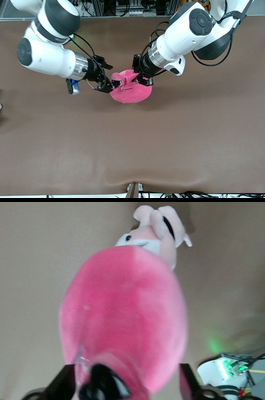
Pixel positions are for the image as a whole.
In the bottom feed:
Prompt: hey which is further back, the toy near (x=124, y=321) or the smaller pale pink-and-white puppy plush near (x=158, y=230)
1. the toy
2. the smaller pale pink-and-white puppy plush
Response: 2

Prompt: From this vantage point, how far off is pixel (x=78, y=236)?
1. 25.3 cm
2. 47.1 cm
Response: 2

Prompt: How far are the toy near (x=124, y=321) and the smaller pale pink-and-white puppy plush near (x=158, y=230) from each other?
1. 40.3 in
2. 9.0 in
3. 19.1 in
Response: 2

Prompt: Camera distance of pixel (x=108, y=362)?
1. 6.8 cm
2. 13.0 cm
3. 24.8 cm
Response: 2

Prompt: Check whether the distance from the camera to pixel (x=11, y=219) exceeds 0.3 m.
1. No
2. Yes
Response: 2

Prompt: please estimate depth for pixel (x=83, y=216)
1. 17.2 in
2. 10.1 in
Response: 1

